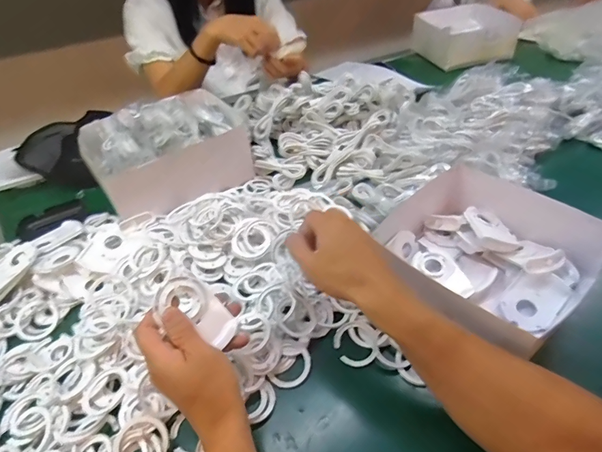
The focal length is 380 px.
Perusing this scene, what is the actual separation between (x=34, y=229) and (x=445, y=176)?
663mm

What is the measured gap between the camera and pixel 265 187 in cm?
68.2

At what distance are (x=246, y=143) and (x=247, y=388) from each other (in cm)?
42.9

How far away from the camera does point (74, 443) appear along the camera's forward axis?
1.261ft

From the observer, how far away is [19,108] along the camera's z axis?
56.58 inches

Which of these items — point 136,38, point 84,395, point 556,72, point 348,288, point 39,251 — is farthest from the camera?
point 556,72

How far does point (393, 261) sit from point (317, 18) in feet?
5.978

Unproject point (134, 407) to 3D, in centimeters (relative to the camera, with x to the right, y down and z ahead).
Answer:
(-17.4, 19.0, 40.0)

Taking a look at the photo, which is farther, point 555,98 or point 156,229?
point 555,98

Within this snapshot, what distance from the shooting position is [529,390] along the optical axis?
30.8 centimetres

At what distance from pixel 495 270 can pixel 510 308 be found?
5.5 centimetres

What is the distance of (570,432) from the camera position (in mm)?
291

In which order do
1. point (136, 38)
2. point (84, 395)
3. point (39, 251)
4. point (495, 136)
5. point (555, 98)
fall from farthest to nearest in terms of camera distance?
point (136, 38), point (555, 98), point (495, 136), point (39, 251), point (84, 395)

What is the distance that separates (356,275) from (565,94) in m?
0.665

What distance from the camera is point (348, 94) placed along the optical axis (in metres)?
0.722

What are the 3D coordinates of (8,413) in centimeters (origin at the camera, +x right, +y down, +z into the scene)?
(-31.6, 20.2, 41.2)

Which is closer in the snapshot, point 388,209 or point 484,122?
point 388,209

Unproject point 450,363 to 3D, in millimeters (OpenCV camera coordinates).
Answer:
(127, 117, 323)

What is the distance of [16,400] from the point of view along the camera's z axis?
423 millimetres

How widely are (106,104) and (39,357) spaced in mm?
1366

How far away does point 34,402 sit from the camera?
0.415 m

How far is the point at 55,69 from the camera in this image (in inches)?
55.87

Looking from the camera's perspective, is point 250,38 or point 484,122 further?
point 250,38
